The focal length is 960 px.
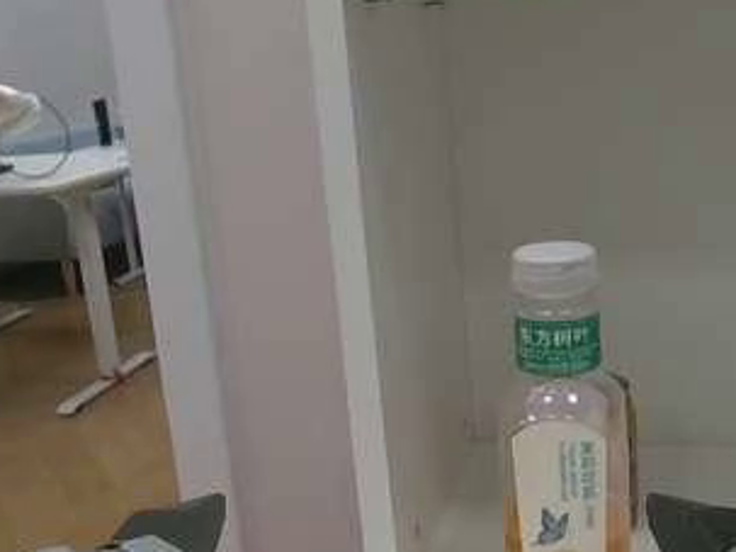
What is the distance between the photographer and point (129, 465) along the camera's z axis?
2.576 meters

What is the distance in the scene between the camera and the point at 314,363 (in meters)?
0.770

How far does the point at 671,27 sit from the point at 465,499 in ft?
1.123

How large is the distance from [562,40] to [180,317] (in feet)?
1.209

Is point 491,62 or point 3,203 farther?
point 3,203

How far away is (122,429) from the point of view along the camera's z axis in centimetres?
283.4

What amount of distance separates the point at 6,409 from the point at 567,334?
2.968 meters

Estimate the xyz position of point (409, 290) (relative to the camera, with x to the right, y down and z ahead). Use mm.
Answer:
(24, 9, 551)

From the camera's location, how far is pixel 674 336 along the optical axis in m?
0.676

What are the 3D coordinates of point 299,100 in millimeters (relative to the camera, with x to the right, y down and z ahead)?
(-50, -130, 719)

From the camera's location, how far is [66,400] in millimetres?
3101

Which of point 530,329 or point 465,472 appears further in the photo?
point 465,472

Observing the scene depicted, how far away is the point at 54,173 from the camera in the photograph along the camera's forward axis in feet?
10.438

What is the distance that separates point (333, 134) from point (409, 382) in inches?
6.32

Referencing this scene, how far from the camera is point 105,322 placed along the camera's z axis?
3.146 m

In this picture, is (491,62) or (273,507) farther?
(273,507)

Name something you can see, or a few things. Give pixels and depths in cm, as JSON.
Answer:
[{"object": "drink bottle", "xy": [562, 431], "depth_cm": 43.8}]

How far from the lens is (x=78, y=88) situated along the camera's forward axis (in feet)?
17.398
